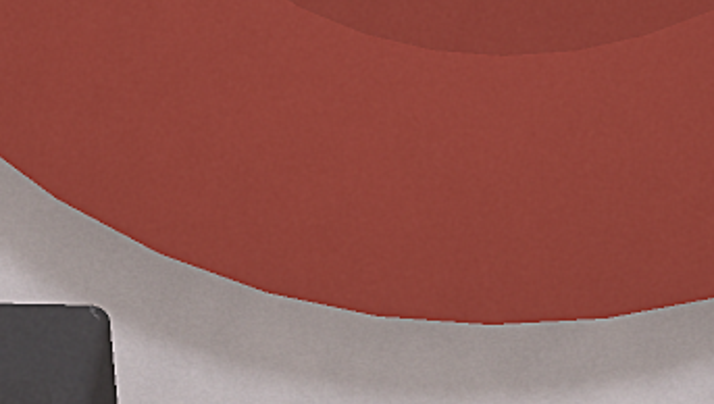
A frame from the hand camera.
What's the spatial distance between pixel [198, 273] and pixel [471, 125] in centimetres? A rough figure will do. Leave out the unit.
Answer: 7
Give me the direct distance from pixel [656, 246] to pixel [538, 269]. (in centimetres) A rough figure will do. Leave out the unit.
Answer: 2
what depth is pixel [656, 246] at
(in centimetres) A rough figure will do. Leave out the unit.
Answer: 29
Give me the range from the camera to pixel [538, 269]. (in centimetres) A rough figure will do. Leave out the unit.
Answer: 29
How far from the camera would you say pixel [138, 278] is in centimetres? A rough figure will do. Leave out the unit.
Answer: 31
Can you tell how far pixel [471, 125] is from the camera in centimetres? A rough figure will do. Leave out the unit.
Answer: 28
